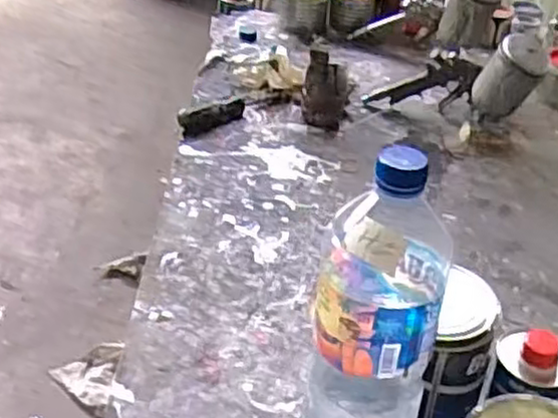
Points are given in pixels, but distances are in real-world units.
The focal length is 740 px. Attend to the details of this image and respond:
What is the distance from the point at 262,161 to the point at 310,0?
1.565 ft

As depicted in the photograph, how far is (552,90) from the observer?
120.7 cm

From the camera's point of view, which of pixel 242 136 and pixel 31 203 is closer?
pixel 242 136

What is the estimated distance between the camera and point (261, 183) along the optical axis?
0.979 metres

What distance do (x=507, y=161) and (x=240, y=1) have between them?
0.738 metres

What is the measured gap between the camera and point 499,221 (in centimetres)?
94.7

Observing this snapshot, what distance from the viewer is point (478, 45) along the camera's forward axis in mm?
1253

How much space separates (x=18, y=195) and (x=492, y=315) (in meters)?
2.180

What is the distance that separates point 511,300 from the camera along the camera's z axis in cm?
81.6

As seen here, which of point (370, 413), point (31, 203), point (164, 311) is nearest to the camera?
point (370, 413)

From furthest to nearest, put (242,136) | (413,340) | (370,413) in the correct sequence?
(242,136) > (370,413) > (413,340)

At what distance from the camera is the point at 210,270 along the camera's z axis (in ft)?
2.729

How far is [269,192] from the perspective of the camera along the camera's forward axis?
3.163 feet

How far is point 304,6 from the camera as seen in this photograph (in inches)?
53.78

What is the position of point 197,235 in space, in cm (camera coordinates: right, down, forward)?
(-9.5, 3.1, 87.7)

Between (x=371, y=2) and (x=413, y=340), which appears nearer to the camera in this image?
(x=413, y=340)

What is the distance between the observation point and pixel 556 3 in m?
1.893

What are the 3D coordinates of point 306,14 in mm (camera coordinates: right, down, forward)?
(52, -361, 1371)

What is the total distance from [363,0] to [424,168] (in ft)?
3.309

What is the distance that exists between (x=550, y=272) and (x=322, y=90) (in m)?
0.421

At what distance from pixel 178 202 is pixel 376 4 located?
0.663 m

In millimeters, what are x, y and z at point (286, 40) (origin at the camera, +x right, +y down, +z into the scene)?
(15, -305, 1341)

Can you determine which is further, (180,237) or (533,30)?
(533,30)
